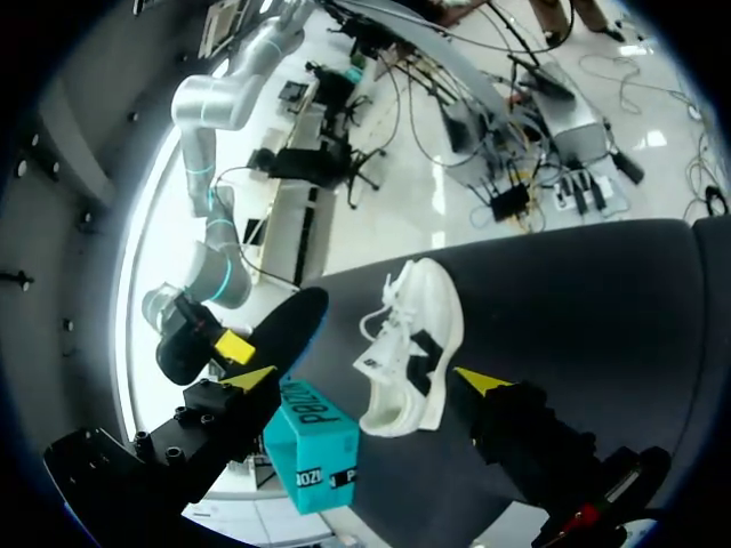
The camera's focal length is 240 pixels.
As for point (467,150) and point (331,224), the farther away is point (331,224).
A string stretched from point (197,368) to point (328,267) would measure 97.2 in.
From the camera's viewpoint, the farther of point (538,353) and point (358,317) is point (358,317).
